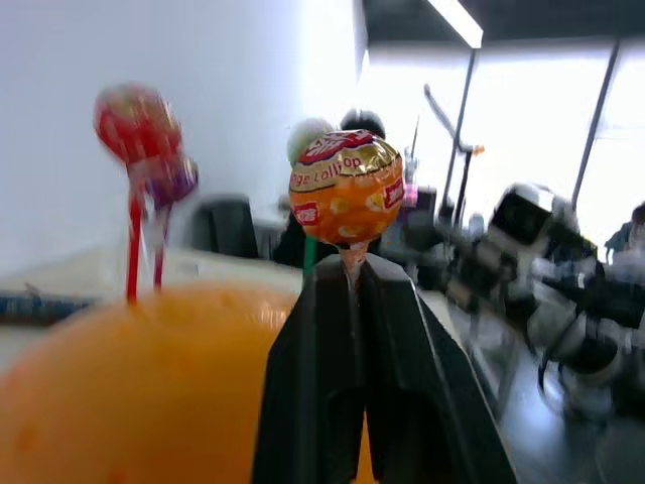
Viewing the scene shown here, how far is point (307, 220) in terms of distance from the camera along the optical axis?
91 mm

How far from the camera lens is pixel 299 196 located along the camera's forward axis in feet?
0.30

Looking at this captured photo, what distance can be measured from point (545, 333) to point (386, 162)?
0.33 meters

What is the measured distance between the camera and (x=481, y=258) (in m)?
0.34

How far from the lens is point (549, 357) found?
1.153ft

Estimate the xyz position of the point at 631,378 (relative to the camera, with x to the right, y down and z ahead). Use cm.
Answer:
(28.0, 12.3, 35.5)

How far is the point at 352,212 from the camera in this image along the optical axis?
0.281 ft

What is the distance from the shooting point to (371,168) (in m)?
0.09

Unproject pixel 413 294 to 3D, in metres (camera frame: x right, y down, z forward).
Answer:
(0.018, 0.010, 0.077)

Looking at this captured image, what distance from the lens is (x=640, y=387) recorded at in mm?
358

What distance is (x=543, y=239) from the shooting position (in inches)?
12.41

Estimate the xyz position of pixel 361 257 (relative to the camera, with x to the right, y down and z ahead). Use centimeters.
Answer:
(0.9, 0.3, 9.2)

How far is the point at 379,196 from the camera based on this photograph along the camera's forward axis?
86 mm

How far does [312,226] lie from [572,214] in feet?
1.03
